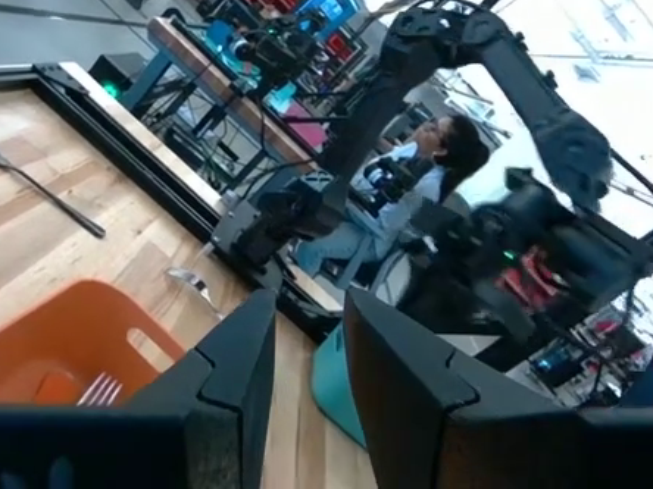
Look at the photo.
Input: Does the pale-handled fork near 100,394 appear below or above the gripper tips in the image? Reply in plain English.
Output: In the image, the pale-handled fork near 100,394 is below the gripper tips.
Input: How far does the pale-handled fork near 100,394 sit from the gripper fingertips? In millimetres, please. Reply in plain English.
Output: The separation between the fingertips and the pale-handled fork near 100,394 measures 280 millimetres.
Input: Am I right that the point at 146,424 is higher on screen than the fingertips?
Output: No.
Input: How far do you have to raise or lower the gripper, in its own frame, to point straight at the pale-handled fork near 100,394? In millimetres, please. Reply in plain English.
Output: The gripper's vertical error to the pale-handled fork near 100,394, expressed in its own frame, is 170 millimetres down.
